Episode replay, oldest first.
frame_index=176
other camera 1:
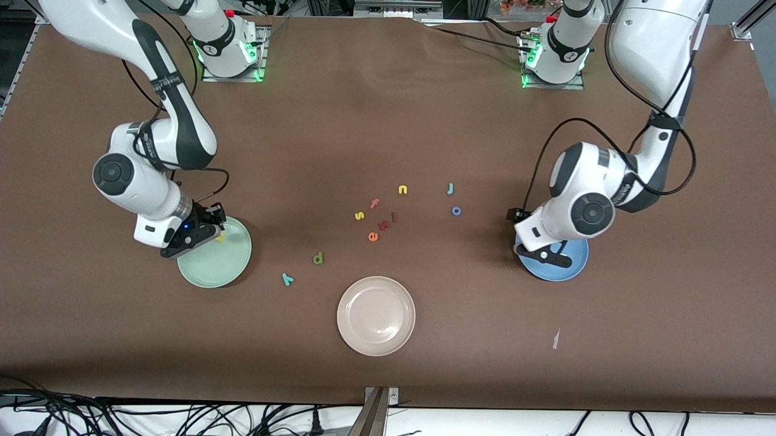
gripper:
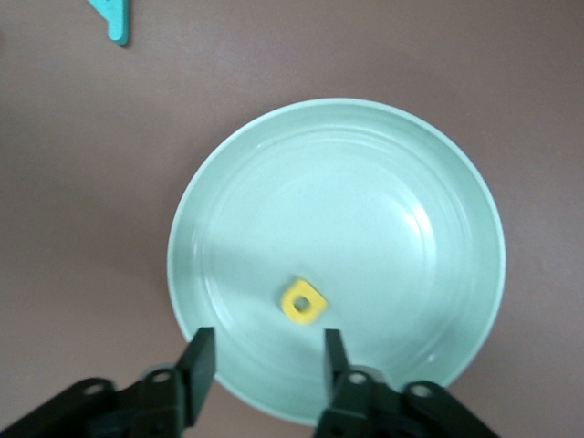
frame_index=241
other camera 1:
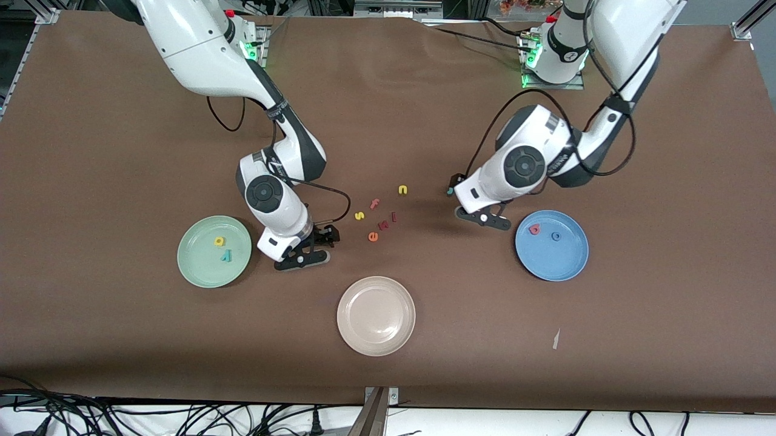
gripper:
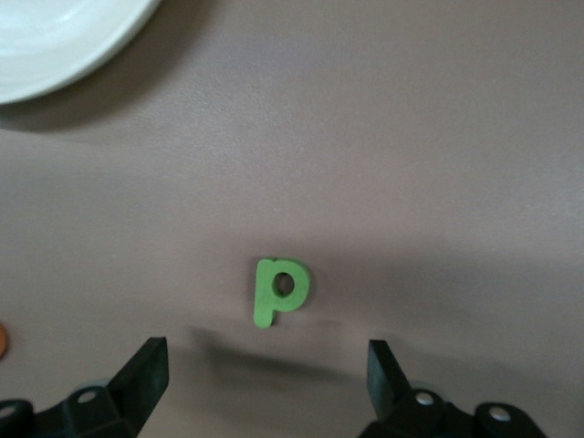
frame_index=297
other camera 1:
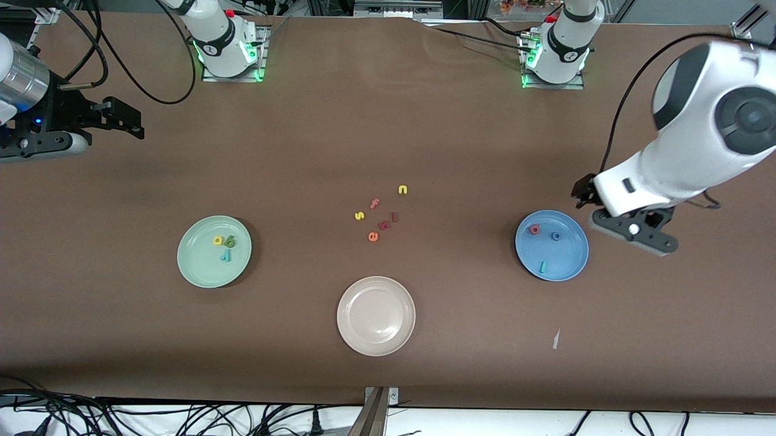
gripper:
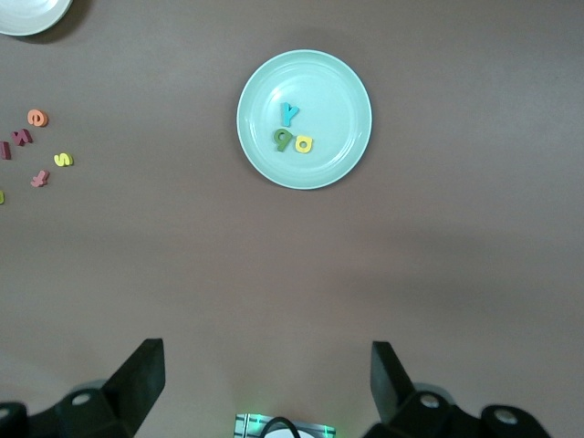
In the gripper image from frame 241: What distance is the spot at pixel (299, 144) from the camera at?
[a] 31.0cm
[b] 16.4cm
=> b
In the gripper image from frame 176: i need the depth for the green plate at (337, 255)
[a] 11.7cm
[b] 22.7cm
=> b
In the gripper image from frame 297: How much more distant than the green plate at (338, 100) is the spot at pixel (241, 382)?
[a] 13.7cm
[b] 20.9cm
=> a
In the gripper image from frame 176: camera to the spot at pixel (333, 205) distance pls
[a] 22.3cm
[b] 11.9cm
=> a
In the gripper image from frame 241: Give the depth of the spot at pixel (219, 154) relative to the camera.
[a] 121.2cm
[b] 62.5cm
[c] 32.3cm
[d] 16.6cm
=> d
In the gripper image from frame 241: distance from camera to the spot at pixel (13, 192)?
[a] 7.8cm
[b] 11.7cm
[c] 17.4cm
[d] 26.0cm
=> c
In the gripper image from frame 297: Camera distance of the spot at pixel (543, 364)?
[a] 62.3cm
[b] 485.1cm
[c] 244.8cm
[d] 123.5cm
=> a
